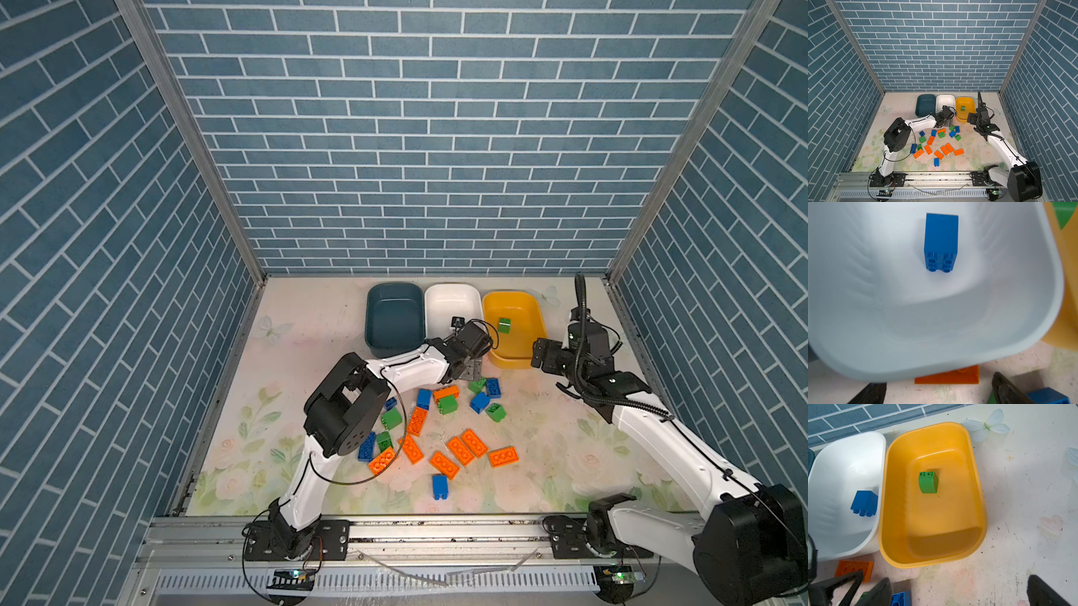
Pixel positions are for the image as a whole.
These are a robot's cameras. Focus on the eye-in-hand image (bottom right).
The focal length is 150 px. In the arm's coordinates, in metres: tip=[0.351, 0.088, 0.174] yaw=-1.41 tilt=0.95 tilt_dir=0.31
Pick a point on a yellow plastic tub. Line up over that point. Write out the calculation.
Yellow plastic tub: at (948, 544)
Spot straight below the gripper: (976, 581)
Offset right in the image: about -0.044 m
Offset up in the image: about 0.055 m
Image right, in the arm's axes = (cos(yaw), sin(yaw)) = (cos(-1.41), sin(-1.41)) = (0.160, -0.987)
Image up, in the arm's axes = (-sin(yaw), cos(yaw)) = (0.987, 0.160)
Move = offset right * image right + offset up * image up = -0.044 * (0.160, -0.987) + 0.055 * (0.987, 0.160) = (0.047, 0.052) m
New position = tip + move = (0.351, 0.088) + (0.047, 0.052) = (0.398, 0.140) m
Length of the move = sqrt(0.047^2 + 0.052^2) = 0.070 m
Already lined up (within 0.02 m)? 0.070 >= 0.02, so no
